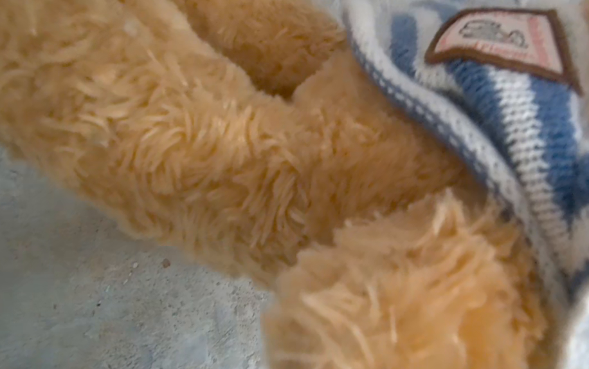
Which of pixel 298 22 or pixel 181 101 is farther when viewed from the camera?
pixel 298 22

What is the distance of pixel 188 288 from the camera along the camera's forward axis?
0.208 m

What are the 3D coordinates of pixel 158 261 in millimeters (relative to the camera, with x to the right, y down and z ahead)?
(-57, 32, 207)

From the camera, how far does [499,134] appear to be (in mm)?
83

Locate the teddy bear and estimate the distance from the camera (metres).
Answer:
[160, 98], 0.124 metres

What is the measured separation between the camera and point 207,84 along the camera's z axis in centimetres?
12.6

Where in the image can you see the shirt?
(521, 125)

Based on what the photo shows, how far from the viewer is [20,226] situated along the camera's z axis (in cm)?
19.0

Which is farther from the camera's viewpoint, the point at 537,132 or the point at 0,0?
the point at 0,0

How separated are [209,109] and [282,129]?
2.0cm

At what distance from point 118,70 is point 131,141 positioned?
0.017m

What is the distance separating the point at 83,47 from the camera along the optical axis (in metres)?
0.123

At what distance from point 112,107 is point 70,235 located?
9.2 cm

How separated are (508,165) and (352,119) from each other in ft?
0.141

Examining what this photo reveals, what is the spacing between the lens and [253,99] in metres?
0.127

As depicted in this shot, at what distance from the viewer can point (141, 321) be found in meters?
0.197

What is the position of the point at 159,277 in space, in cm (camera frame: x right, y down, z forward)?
(-5.6, 3.8, 20.5)

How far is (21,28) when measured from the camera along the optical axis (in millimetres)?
124
